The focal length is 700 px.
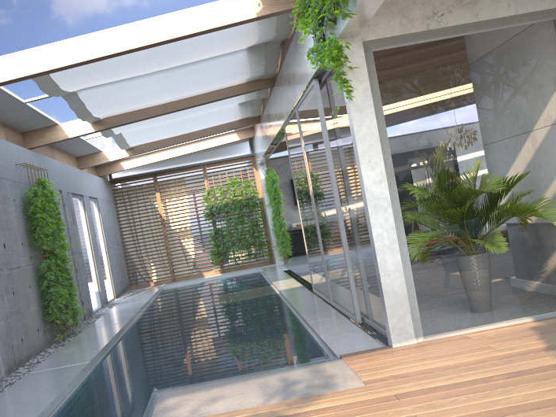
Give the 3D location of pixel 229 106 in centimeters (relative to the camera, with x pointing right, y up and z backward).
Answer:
(-99, 205, -1407)

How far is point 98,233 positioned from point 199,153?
428 cm

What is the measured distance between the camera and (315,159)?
860cm

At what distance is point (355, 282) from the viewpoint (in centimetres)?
788

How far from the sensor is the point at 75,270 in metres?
12.9

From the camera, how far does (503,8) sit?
6219 mm

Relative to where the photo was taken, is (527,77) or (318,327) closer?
(527,77)

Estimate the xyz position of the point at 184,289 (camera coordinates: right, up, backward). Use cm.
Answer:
(-227, -197, -1678)

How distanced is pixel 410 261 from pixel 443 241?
13.1 inches

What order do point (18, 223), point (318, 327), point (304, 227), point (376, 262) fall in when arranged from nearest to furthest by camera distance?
point (376, 262) → point (318, 327) → point (18, 223) → point (304, 227)

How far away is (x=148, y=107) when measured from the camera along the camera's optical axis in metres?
11.4

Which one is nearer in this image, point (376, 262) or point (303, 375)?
point (303, 375)

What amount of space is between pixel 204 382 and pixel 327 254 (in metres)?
3.16

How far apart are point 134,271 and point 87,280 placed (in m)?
6.65

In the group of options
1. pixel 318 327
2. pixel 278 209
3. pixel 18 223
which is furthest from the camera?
pixel 278 209

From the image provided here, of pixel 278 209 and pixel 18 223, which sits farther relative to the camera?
pixel 278 209

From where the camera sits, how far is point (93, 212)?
53.1 feet

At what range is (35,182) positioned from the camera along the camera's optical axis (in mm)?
10662

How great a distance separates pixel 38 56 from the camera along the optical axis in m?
7.15

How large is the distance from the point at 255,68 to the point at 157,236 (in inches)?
388

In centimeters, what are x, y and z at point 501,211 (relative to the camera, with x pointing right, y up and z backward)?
(196, -3, -624)

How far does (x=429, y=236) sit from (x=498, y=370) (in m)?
1.64

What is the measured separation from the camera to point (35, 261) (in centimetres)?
1020
